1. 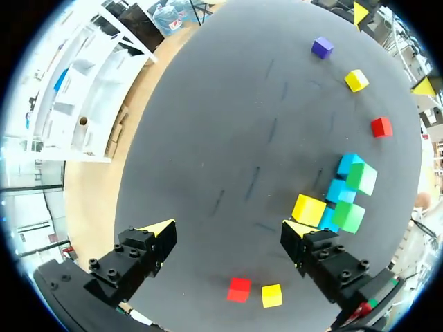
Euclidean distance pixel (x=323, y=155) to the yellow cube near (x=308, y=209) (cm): 8.0
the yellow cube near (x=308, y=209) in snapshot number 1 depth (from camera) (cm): 14.5
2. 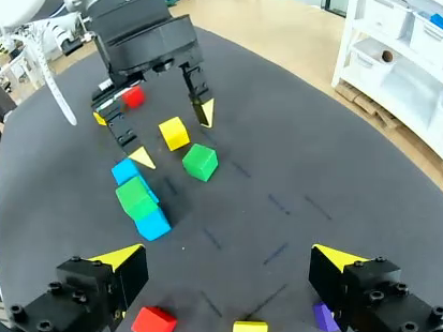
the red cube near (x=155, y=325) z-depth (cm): 16.6
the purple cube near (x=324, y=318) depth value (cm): 15.5
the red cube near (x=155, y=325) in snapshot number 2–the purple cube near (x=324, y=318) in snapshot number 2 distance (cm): 15.6
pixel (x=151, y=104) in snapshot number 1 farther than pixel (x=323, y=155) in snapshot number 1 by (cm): 4.1
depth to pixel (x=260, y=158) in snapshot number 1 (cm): 18.4
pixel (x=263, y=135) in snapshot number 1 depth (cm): 18.4
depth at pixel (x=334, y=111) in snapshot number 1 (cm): 16.6
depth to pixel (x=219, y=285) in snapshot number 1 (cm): 18.9
